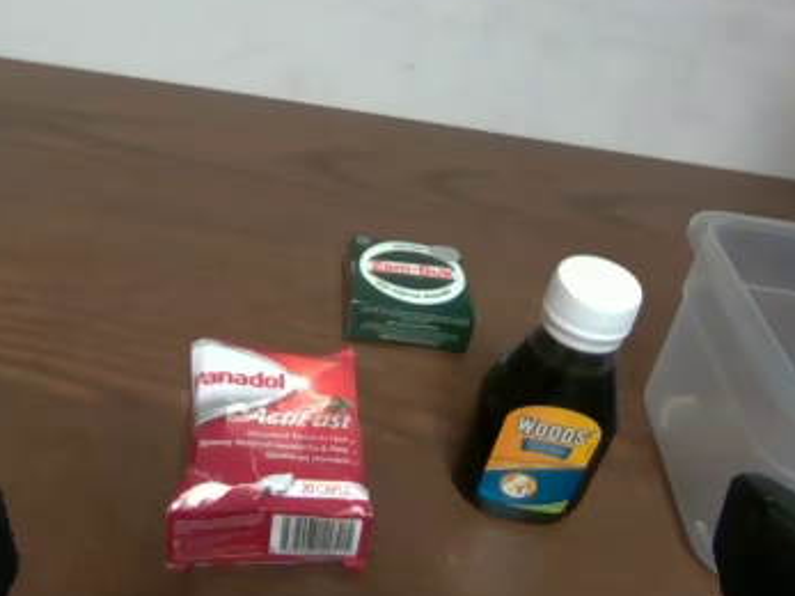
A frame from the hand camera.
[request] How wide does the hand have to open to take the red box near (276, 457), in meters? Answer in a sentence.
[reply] I'd say 0.06m.
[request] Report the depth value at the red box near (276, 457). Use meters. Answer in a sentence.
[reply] Its depth is about 0.26m.
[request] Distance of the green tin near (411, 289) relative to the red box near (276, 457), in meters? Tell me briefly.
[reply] About 0.14m.
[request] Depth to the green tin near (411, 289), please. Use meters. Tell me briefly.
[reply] Estimated at 0.37m.
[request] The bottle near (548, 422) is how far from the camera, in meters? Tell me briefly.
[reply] Close to 0.26m.
